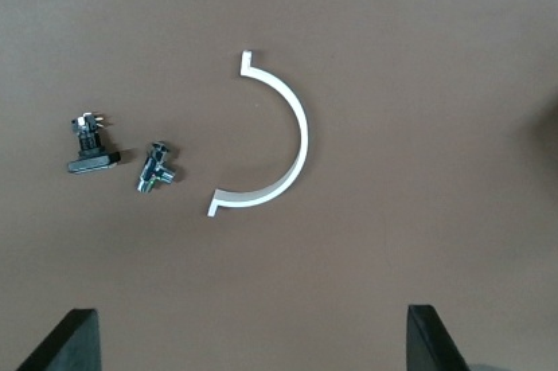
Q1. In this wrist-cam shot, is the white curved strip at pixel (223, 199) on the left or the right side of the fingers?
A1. It's left for the white curved strip at pixel (223, 199).

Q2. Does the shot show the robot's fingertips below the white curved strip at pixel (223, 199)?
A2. Yes.

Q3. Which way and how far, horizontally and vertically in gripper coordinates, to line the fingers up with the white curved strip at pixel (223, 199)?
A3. To center the white curved strip at pixel (223, 199) on the tool axis, the gripper moves 6.7cm to the left and 6.7cm down.

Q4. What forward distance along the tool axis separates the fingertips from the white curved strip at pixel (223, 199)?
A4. Approx. 43.8cm.

